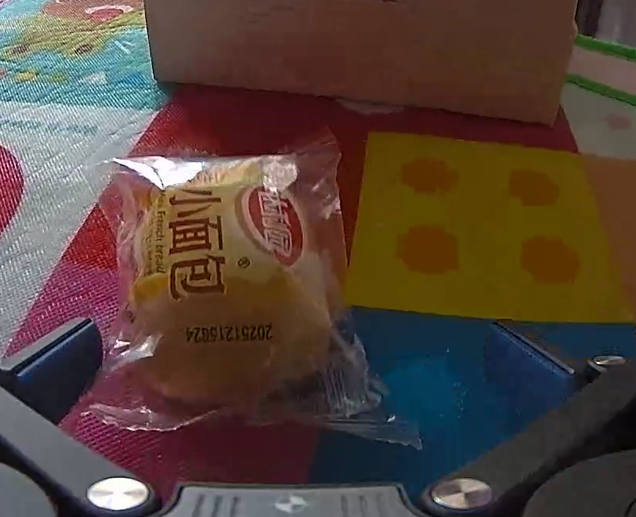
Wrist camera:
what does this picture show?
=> a small bread in a clear plastic wrapper lies on a colorful mat between the jaws of a gripper.
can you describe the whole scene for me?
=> a wrapped bun with chinese writing on its packaging sits on a brightly patterned mat with red, yellow and blue areas. dark gripper jaws come in from the bottom corners, and a plain brownish box-like object stands at the back.
For this image, is the camera closer to the spot at <355, 176> or not, when compared with the bun at <233, 283>? Return a boolean.
=> false
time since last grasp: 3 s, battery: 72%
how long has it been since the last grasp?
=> 3 seconds
Roughly how far is the spot at <486, 424> from the spot at <324, 450> in the actual scene? I need it in metres.
=> 0.043
How far is the bun at <233, 283> to the spot at <615, 158>? I need it in metres.
=> 0.195
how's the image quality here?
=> a bit soft and grainy
